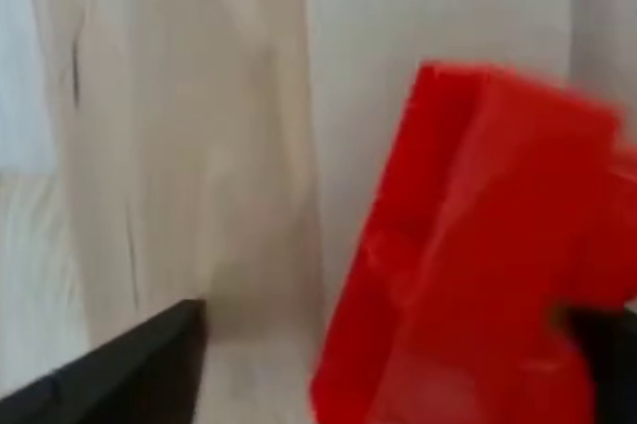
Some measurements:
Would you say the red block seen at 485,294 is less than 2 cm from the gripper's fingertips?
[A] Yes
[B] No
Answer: B
